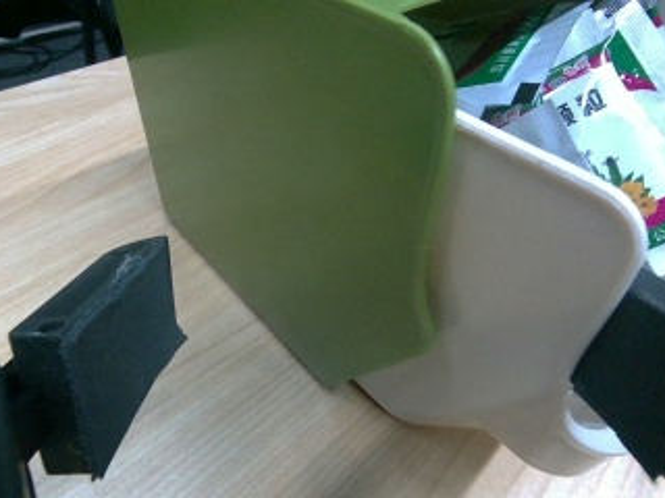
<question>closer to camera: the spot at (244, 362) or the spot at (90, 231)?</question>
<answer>the spot at (244, 362)</answer>
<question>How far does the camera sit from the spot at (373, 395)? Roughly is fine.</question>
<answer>16 cm</answer>
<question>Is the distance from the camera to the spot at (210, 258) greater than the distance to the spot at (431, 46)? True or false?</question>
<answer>true</answer>
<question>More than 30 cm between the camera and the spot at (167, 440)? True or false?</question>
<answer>false</answer>
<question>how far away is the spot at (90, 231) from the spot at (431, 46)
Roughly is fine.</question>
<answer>19 cm</answer>
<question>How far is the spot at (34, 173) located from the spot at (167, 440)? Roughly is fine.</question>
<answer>17 cm</answer>
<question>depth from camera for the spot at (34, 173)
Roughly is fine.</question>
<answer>24 cm</answer>
